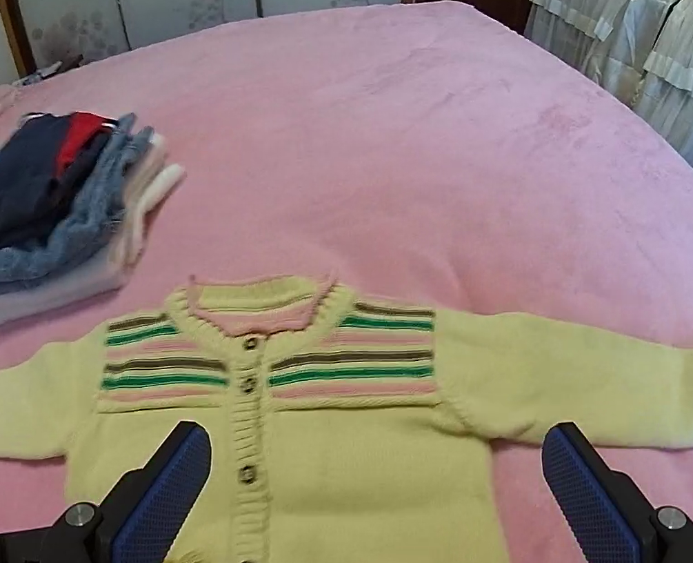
Input: Does the camera see the yellow knitted cardigan at <368, 498> from a shorter distance than the pink bed at <388, 145>?
Output: Yep
Input: I'd like to know the distance between the yellow knitted cardigan at <368, 498> and the point at <116, 130>. I need it in mm. Roughly is fine. Use a full sentence.
Output: A straight line from the yellow knitted cardigan at <368, 498> to the point at <116, 130> would be 481 mm long.
Input: quick check: the point at <116, 130> or the point at <244, 339> closer to cam? Use a full sentence.
Output: Checking the point at <116, 130> against the point at <244, 339>, the one with less depth is the point at <244, 339>.
Input: I'm wondering how far the point at <362, 105> is from the pink bed at <388, 145>. I need it in mm. Roughly is fine. Use a full sentence.
Output: The pink bed at <388, 145> and the point at <362, 105> sit about 143 mm from each other.
Input: Where along the depth axis is the point at <362, 105>, counting from the camera? I need it in mm. Roughly is fine. Use a full sentence.
Output: The point at <362, 105> lies at roughly 632 mm from the camera.
Input: the point at <516, 125> further from lens than the point at <492, 94>
Output: Nope
Input: which one is more distant the point at <224, 346> or the point at <208, 513>
Use a full sentence.
Output: Of the point at <224, 346> and the point at <208, 513>, the one with the larger depth is the point at <224, 346>.
